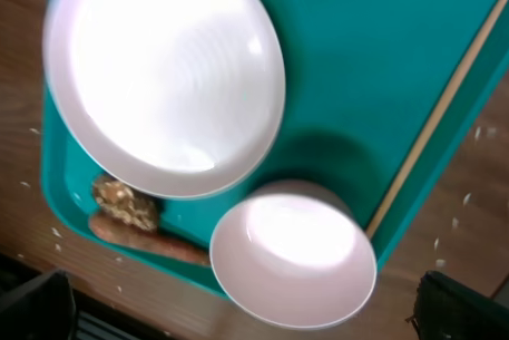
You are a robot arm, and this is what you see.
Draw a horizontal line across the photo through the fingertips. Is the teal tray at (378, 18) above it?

yes

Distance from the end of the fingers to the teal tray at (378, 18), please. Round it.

approx. 20cm

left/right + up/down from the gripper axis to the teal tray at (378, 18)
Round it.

9cm to the right and 6cm up

